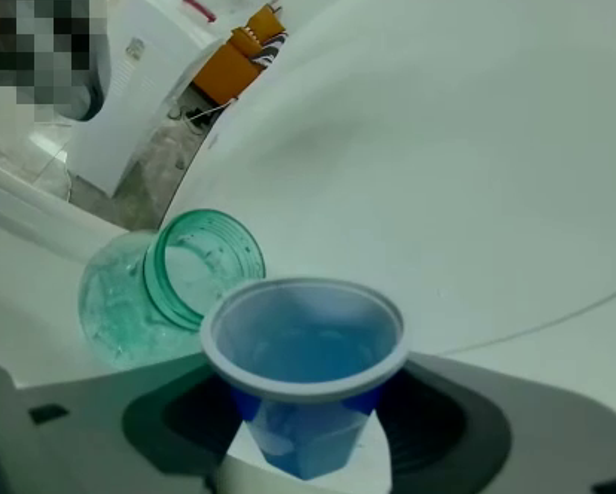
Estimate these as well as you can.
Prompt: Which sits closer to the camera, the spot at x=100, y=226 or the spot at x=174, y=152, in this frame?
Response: The spot at x=100, y=226.

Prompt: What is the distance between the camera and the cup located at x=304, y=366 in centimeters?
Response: Roughly 10.9cm.

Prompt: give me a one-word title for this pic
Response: Containers

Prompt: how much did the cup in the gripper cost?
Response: Can't tell the cup's price from a photo.

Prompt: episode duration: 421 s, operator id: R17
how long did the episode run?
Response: The episode ran for 421 s.

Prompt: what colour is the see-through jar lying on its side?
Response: Translucent green

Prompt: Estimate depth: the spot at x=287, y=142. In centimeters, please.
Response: Roughly 40.4cm.

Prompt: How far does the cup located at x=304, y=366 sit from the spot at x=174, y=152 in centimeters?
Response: Roughly 153.2cm.

